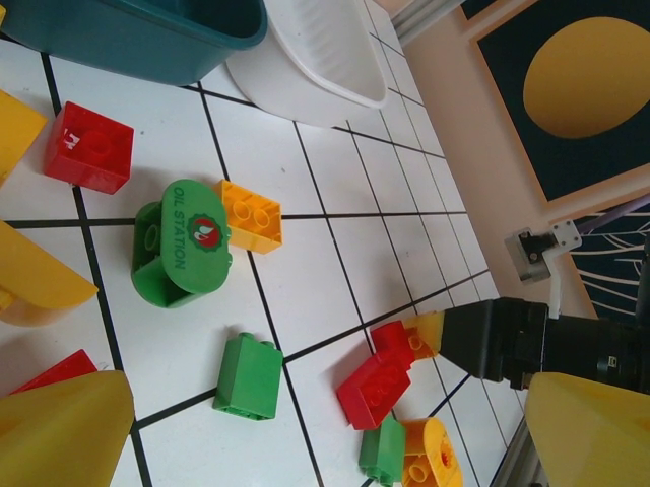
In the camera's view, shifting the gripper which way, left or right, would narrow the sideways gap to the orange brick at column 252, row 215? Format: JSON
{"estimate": "left"}

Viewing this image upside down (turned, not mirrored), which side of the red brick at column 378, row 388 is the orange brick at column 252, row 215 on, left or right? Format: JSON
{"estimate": "right"}

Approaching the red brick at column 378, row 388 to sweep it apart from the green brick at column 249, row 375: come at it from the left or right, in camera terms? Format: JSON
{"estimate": "left"}

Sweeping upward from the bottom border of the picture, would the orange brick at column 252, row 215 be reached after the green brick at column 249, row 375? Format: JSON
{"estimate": "yes"}

